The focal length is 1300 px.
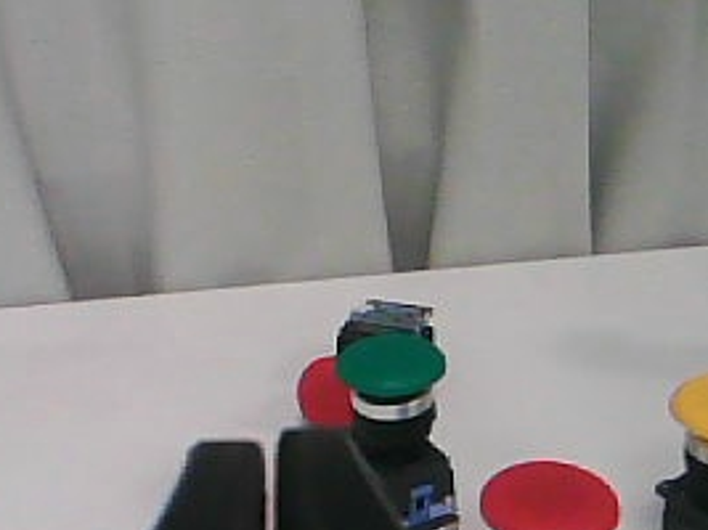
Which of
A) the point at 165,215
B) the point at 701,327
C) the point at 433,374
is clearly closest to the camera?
the point at 433,374

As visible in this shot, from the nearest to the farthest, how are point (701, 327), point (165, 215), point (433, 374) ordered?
point (433, 374) → point (701, 327) → point (165, 215)

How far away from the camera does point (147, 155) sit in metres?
0.65

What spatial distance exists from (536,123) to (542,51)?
0.04 metres

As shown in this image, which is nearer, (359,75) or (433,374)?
(433,374)

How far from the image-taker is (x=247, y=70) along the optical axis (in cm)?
62.5

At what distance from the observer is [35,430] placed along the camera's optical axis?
572mm

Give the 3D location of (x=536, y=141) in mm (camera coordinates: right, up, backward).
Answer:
(92, 62, -656)

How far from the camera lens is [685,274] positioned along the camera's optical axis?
66.3 cm

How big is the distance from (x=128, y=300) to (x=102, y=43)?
138 mm

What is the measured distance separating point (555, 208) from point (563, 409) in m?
0.15

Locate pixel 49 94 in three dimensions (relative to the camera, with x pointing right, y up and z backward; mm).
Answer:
(-153, 86, -644)

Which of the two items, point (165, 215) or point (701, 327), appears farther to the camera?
point (165, 215)

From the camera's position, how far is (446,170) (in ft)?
2.17

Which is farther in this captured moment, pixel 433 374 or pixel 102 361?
pixel 102 361

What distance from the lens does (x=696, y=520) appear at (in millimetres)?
420

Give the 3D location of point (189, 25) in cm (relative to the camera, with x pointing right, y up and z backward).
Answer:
(-7.8, 11.4, -61.1)

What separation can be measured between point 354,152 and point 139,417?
174mm

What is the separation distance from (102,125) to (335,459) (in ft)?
1.85

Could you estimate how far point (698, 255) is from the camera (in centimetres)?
68.0

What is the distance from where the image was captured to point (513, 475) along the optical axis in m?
0.38

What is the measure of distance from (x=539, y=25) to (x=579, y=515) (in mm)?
321

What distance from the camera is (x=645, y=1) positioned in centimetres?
63.8
